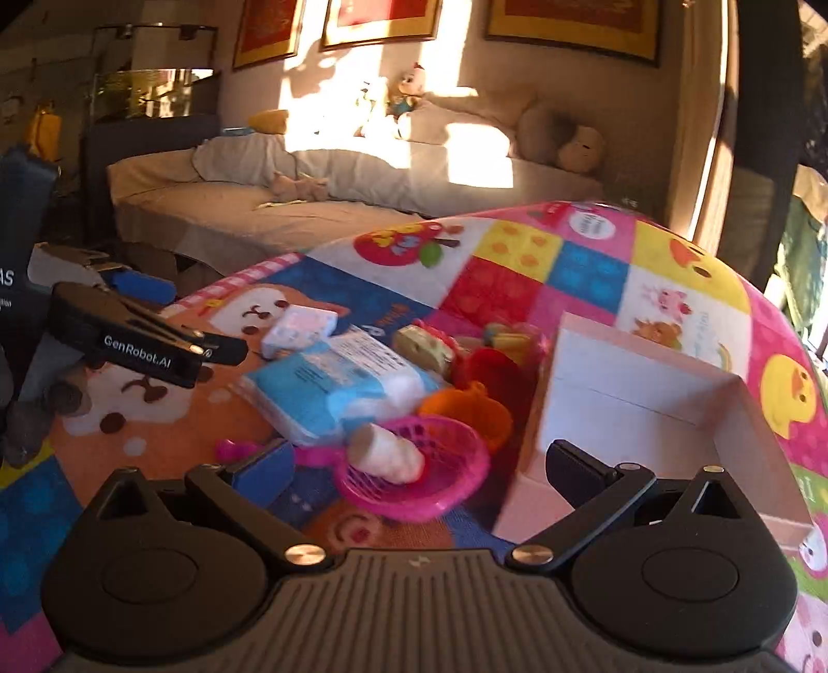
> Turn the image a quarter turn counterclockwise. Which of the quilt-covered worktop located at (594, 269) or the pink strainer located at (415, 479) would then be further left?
the quilt-covered worktop
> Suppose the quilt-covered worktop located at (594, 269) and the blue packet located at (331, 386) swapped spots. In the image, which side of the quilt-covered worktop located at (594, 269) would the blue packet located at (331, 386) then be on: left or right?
right
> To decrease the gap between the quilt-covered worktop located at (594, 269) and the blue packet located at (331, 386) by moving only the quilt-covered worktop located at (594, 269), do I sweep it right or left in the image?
left
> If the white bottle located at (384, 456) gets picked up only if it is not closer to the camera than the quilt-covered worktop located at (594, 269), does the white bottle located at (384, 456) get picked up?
no
